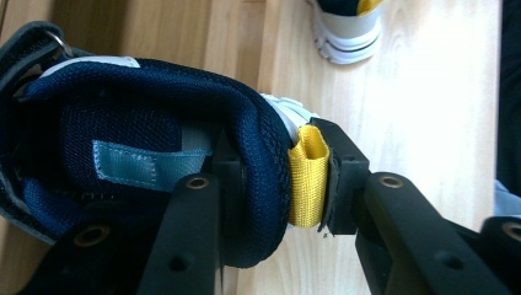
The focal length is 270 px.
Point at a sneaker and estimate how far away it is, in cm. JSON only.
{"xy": [345, 33], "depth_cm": 30.7}
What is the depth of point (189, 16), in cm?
19.5
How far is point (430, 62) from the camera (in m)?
0.341
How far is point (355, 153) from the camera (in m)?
0.087
